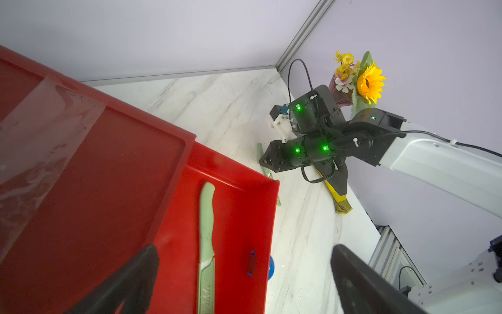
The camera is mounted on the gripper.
Camera view: the pale green knife at <206, 215> left or right of the gripper?
[A] left
[B] right
A
How much reach is still needed along the approach axis to get level with the pale green knife at <206, 215>?
[A] 10.4 centimeters
[B] 6.0 centimeters
A
